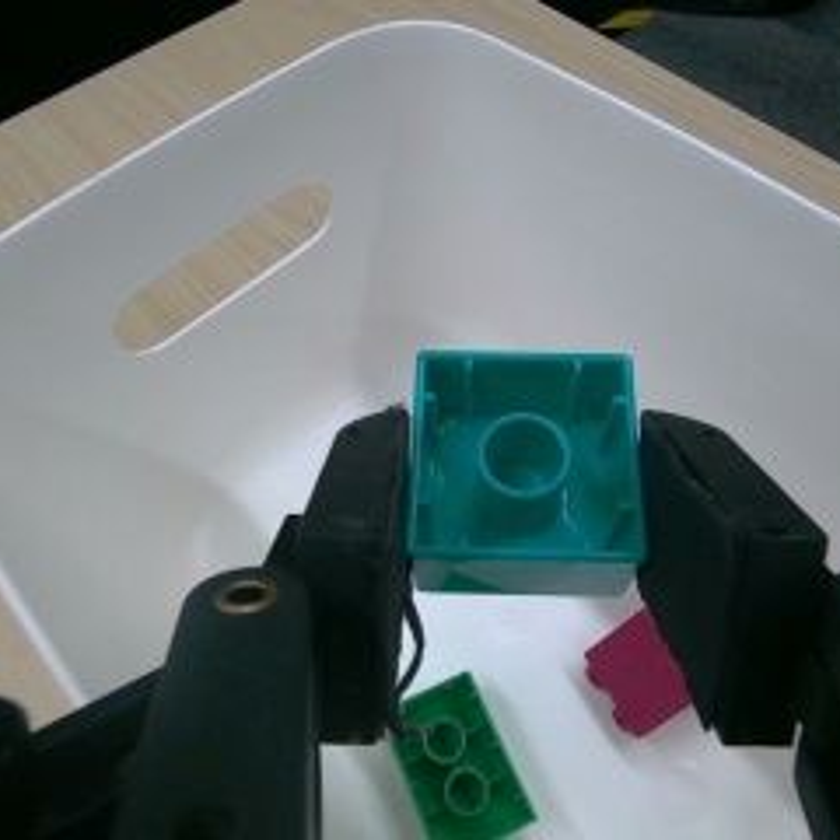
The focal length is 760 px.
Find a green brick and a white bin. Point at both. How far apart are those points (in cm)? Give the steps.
Green brick: pixel (467, 789), depth ≈ 22.7 cm
White bin: pixel (544, 225), depth ≈ 25.1 cm
Offset in the image plane ≈ 17.7 cm
Depth offset = 25.1 - 22.7 = 2.4 cm
Straight-line distance = sqrt(offset in the image plane^2 + depth offset^2) = sqrt(17.7^2 + 2.4^2) = 17.9 cm
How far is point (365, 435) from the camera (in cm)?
9.5
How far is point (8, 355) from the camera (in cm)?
19.7
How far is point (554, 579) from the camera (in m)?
0.101
